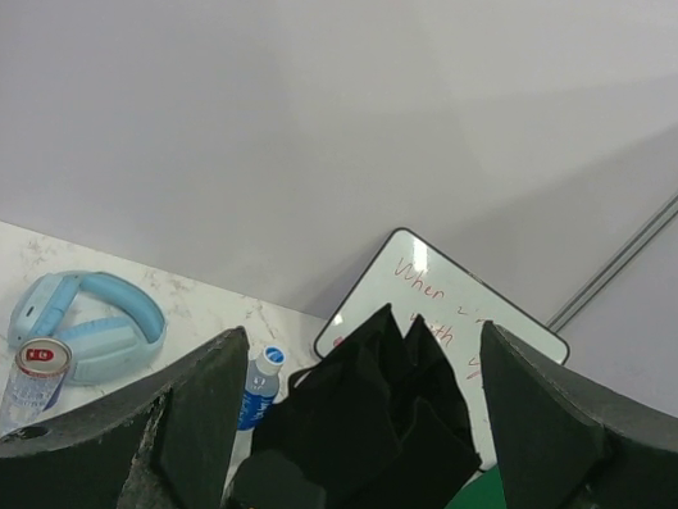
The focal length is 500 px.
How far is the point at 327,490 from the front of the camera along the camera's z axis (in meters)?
0.542

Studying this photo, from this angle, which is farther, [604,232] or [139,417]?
[604,232]

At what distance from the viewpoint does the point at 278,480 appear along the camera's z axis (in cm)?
33.4

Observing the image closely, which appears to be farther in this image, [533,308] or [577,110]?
[533,308]

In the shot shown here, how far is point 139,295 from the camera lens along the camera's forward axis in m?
0.814

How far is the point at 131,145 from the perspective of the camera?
0.804 meters

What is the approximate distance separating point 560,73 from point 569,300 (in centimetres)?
55.6

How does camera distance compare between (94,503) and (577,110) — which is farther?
(577,110)

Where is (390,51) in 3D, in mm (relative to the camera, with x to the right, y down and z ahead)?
(79, -310, 777)

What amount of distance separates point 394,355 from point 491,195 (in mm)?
461

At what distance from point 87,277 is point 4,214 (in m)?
0.194

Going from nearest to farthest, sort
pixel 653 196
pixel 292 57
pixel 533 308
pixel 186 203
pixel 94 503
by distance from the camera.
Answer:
1. pixel 94 503
2. pixel 292 57
3. pixel 186 203
4. pixel 653 196
5. pixel 533 308

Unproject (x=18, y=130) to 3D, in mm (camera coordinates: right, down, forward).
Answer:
(-470, -182, 767)

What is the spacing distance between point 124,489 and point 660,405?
3.600 ft

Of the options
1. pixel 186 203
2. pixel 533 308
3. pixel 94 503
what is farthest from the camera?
pixel 533 308

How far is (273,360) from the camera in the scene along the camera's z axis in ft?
1.971

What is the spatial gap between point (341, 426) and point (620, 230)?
82.3cm

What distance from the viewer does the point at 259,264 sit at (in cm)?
97.4

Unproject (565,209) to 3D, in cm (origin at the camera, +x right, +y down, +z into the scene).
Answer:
(46.4, -9.2, 100.3)

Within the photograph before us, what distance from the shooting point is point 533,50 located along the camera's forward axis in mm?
806

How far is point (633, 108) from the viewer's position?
89.1 centimetres

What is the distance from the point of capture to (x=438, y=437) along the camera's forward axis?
53.5 centimetres

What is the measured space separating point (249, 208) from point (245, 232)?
52mm
